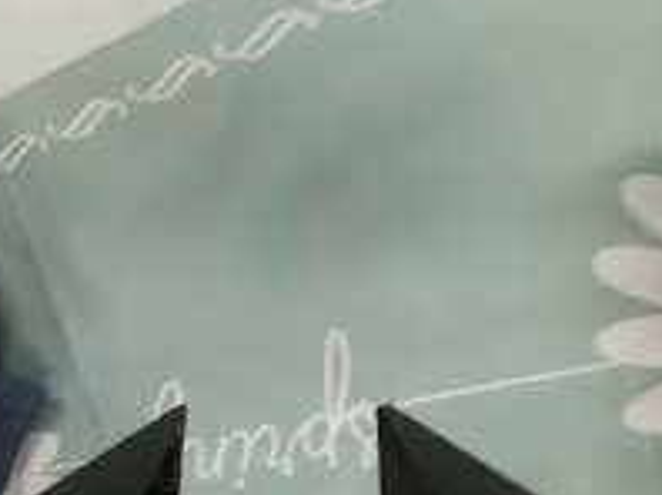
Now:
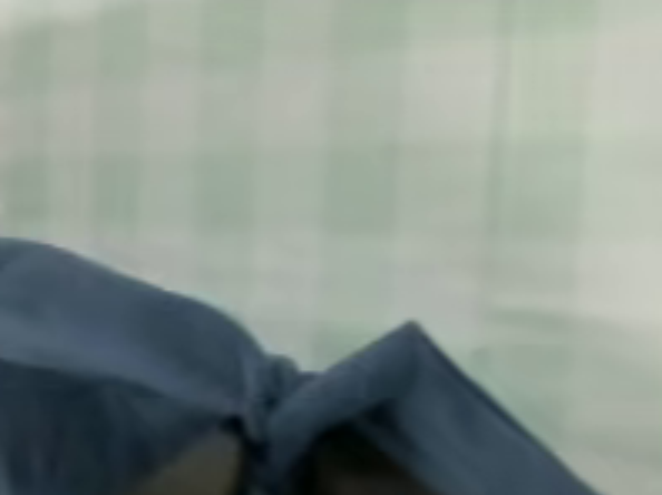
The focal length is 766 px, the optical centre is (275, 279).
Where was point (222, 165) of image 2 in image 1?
out of view
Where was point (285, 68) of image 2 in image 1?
out of view
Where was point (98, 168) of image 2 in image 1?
out of view
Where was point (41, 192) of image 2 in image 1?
out of view
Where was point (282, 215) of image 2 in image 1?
out of view
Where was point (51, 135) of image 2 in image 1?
out of view
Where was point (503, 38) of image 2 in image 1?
out of view
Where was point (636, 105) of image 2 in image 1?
out of view
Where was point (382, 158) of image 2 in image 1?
out of view
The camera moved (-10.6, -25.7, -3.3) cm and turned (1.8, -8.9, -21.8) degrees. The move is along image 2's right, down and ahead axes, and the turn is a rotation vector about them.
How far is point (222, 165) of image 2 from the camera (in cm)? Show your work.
Match in image 1: out of view, so can't triangulate
Estimated depth ≈ 40.0 cm
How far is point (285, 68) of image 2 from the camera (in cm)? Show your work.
Match in image 1: out of view, so can't triangulate
Estimated depth ≈ 37.7 cm
